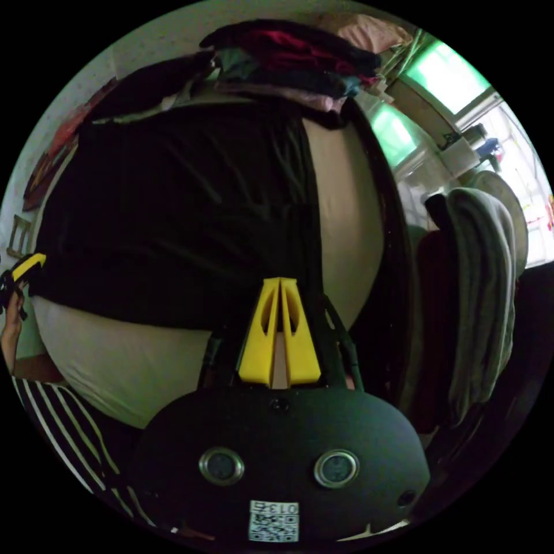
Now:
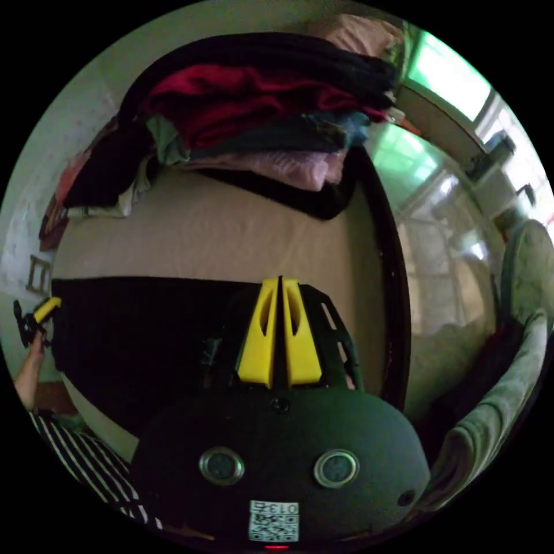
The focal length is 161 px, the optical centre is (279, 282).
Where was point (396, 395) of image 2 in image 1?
[398, 224]
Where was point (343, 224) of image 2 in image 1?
[342, 138]
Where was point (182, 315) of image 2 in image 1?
[225, 153]
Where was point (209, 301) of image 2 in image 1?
[251, 146]
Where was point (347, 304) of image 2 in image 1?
[348, 169]
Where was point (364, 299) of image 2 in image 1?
[359, 170]
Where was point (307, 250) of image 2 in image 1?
[320, 138]
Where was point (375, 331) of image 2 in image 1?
[370, 190]
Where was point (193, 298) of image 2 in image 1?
[237, 145]
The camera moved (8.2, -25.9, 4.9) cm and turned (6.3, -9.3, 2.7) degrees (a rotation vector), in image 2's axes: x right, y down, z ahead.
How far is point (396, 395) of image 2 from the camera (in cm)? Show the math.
In image 1: (398, 224)
Lens distortion: too large to triangulate
Depth by eye ≈ 16.3 cm
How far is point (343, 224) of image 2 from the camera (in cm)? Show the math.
In image 1: (342, 138)
Lens distortion: too large to triangulate
Depth by eye ≈ 26.0 cm
